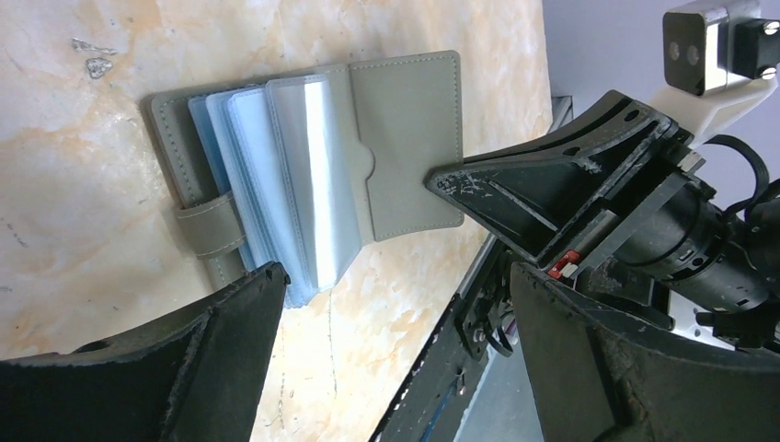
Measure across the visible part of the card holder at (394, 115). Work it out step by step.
True span ≈ 9.3 cm
Edges: (301, 71), (336, 279)
Span in the image = √((336 - 301)² + (279 - 71)²) = 211 px
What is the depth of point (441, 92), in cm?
21.4
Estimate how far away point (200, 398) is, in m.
0.09
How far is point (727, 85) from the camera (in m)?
0.19
